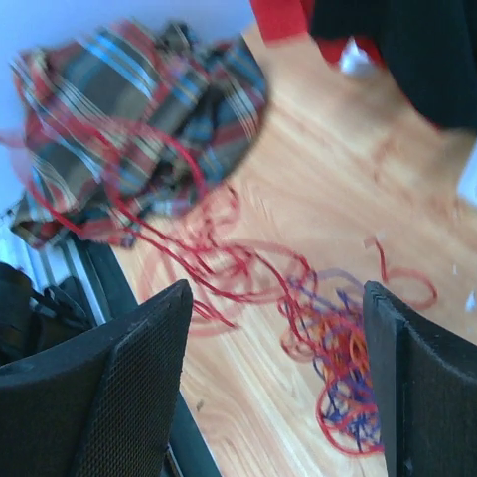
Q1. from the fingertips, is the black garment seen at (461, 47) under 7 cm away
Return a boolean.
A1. False

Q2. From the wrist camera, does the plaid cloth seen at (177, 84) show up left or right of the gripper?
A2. left

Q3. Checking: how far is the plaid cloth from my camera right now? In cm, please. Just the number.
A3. 42.9

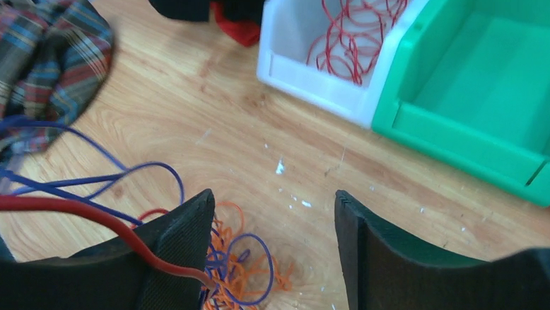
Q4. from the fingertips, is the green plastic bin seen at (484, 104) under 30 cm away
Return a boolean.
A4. True

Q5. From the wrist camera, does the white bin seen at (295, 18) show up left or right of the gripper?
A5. right

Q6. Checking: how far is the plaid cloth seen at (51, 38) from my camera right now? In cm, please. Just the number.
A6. 36.2

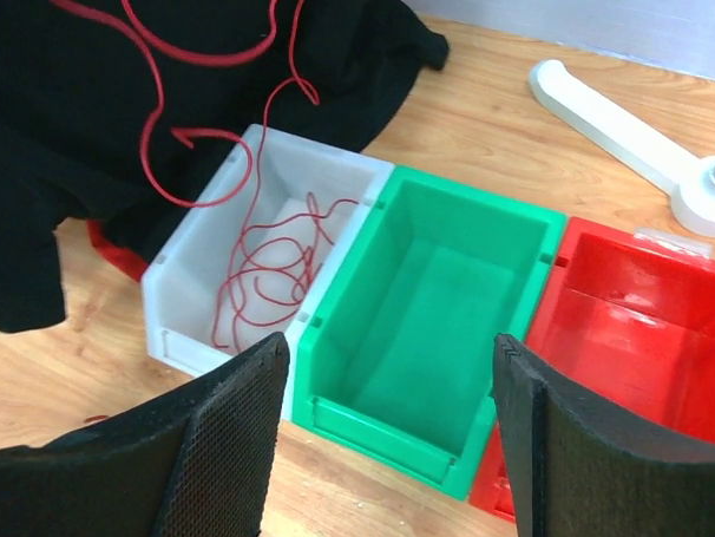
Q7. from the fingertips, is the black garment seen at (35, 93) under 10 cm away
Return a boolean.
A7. False

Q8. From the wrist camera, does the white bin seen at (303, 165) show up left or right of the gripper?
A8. left

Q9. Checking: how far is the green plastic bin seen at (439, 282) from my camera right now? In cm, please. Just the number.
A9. 39.1

